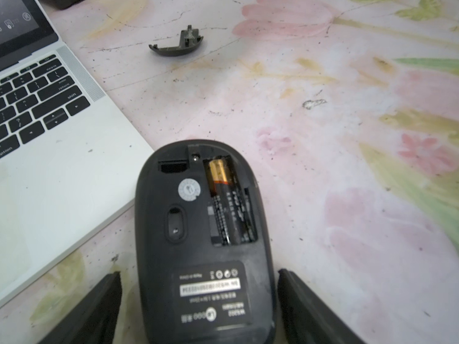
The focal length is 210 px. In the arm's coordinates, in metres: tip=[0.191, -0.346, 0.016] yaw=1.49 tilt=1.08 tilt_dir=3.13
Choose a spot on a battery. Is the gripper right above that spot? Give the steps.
Battery: pixel (227, 205)
Spot straight below the gripper: (199, 284)
Gap right in the image ≈ 0.016 m
Gap up in the image ≈ 0.028 m
Image right, in the arm's axes = (cos(yaw), sin(yaw)) = (cos(1.49), sin(1.49)) = (0.081, 0.997)
Image up, in the arm's axes = (-sin(yaw), cos(yaw)) = (-0.997, 0.081)
Move = gap right × image right + gap up × image up = 0.016 × (0.081, 0.997) + 0.028 × (-0.997, 0.081) = (-0.027, 0.018) m
Target = tip + move = (0.191, -0.346) + (-0.027, 0.018) = (0.164, -0.328) m
Distance to move = √((-0.027)² + 0.018²) = 0.032 m
Lined up (within 0.02 m)? 0.032 ≥ 0.02, so no
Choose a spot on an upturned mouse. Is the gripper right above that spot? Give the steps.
Upturned mouse: pixel (201, 236)
Spot straight below the gripper: (199, 284)
Gap right in the image ≈ 0.004 m
Gap up in the image ≈ 0.015 m
Image right, in the arm's axes = (cos(yaw), sin(yaw)) = (cos(1.49), sin(1.49)) = (0.081, 0.997)
Image up, in the arm's axes = (-sin(yaw), cos(yaw)) = (-0.997, 0.081)
Move = gap right × image right + gap up × image up = 0.004 × (0.081, 0.997) + 0.015 × (-0.997, 0.081) = (-0.015, 0.005) m
Target = tip + move = (0.191, -0.346) + (-0.015, 0.005) = (0.176, -0.341) m
Distance to move = √((-0.015)² + 0.005²) = 0.016 m
Lined up (within 0.02 m)? 0.016 < 0.02, so yes
